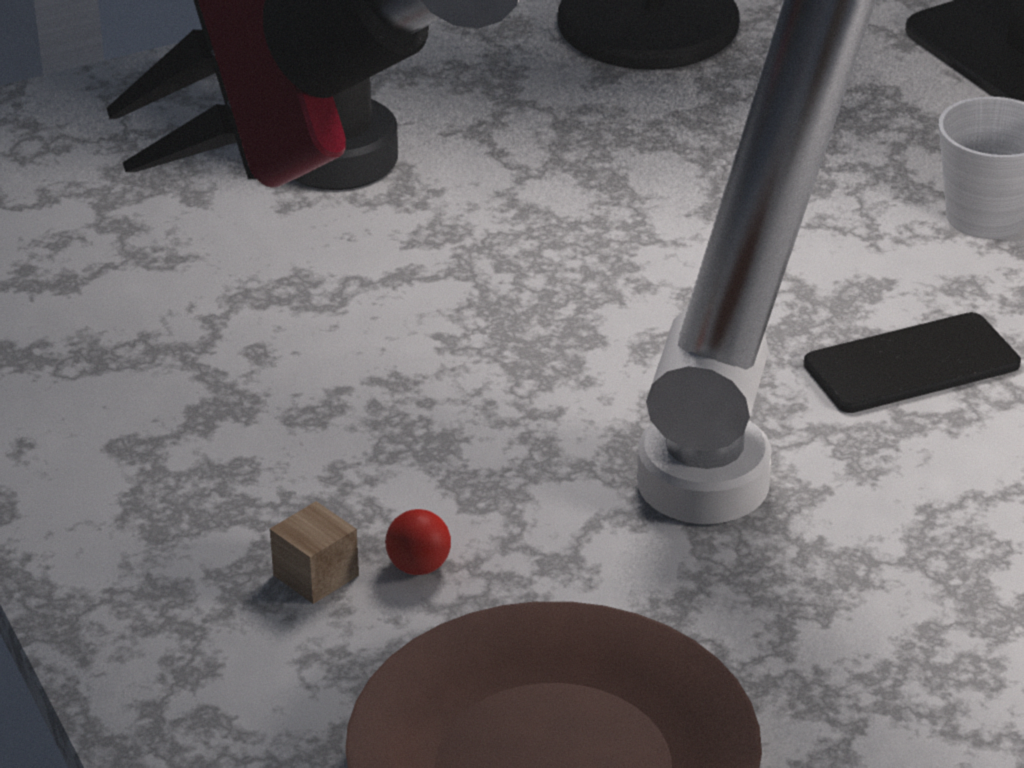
- Between the block at <314, 552> and the cup at <984, 166>, which is nearer the lens?
- the block
- From this vantage point, how far off is the ball at <418, 542>? Measure in meters. Roughly is fine.
- 1.7 meters
- At what distance from the camera does the phone at <911, 362> appear? Measure in meters. Roughly is fine.
- 1.9 meters
- Is point <930, 644> in front of point <761, 32>, as seen from the camera?
- yes
- Estimate the true distance between the ball at <418, 542> and the phone at <911, 362>. Measure in meters. Roughly is fine.
- 0.4 meters
- Any idea how far the block at <314, 552> is from the cup at <984, 166>? Measure in meters. Roughly is fine.
- 0.6 meters
- What's the distance to point <974, 83> from the camera position? Measure in meters. Roughly is fine.
- 2.2 meters
